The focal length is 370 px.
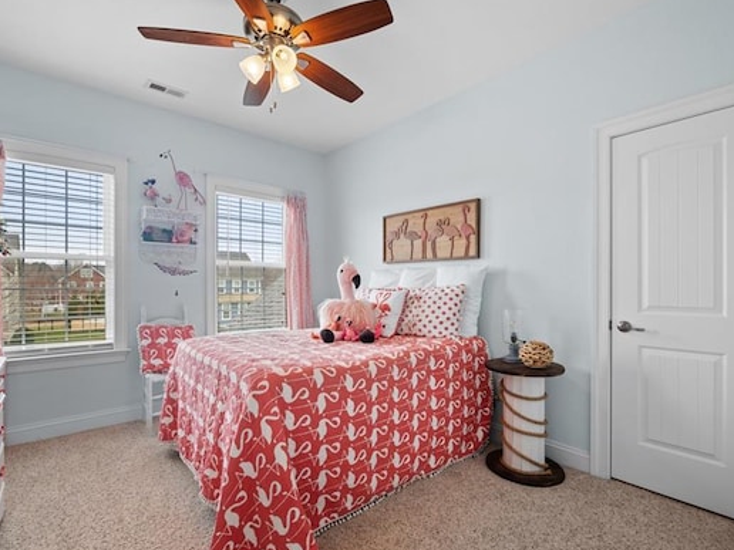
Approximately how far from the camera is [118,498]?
189cm

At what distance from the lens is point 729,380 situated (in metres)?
1.88

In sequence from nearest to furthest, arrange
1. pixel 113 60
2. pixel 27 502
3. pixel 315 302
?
pixel 27 502 → pixel 113 60 → pixel 315 302

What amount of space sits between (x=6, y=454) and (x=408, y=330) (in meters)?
2.88

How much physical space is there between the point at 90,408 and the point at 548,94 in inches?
163

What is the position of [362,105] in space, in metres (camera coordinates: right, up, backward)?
(-0.05, 1.48, -3.27)

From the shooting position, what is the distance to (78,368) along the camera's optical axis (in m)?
2.79

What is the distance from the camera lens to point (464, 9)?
215cm

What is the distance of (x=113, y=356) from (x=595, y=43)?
13.5 feet

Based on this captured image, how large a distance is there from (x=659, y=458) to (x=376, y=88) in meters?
3.07

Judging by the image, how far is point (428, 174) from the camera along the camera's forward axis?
10.8 feet

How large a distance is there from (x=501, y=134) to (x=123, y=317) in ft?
11.0

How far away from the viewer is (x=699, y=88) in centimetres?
200

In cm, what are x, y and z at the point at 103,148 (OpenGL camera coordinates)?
(-216, 103, -294)

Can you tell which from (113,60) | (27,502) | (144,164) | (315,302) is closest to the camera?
(27,502)

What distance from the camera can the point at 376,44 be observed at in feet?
7.96

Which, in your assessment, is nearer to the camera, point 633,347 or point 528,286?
point 633,347

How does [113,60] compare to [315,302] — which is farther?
[315,302]

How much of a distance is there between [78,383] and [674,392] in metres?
4.00

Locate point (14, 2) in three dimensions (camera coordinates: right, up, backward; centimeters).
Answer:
(-195, 151, -199)

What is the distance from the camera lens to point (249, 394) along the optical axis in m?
1.44

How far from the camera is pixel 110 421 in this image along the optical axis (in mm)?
2891

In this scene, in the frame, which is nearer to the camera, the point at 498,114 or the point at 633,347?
the point at 633,347
